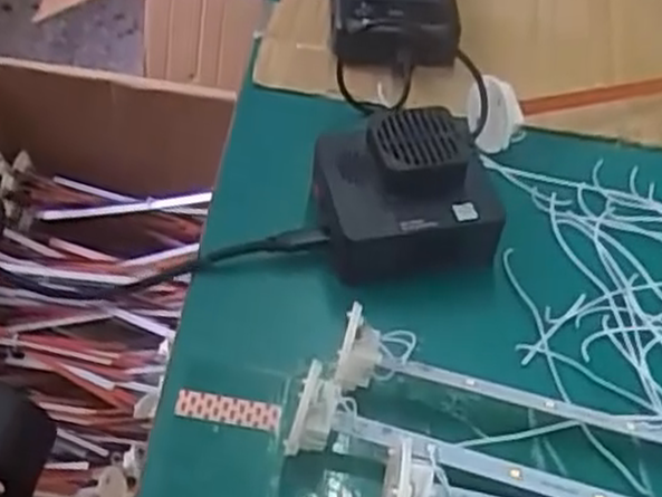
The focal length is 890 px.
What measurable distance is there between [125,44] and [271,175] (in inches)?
58.42

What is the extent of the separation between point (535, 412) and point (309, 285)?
0.115 meters

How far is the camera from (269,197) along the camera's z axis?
21.58 inches

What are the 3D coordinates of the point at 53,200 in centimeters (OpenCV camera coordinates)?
(-40.2, -6.9, 126.2)

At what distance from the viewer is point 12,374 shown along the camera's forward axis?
103.3cm

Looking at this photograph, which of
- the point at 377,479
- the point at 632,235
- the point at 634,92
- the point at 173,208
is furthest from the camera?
the point at 173,208

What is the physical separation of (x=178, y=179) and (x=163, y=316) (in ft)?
0.709

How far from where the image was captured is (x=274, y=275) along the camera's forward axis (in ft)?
1.370

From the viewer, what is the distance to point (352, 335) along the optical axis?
0.358 meters

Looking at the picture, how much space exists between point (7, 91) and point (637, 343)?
41.06 inches

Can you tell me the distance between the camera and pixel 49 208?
4.149 ft

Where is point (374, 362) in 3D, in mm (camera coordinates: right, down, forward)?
(17, 46, 360)

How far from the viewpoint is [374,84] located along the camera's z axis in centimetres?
50.6

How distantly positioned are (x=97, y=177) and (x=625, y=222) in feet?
3.046

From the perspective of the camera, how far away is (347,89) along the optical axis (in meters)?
0.501

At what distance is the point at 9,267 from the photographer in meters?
1.149

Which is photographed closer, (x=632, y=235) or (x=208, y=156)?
(x=632, y=235)

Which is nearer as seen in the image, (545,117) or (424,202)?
(424,202)

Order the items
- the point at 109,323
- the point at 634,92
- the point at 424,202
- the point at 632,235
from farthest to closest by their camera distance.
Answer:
the point at 109,323 → the point at 634,92 → the point at 632,235 → the point at 424,202

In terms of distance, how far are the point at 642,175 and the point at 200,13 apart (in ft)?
3.025

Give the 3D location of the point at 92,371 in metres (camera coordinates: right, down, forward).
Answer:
(-0.284, 0.146, 1.028)

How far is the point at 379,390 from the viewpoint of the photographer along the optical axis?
382 mm

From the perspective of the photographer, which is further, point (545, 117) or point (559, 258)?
point (545, 117)
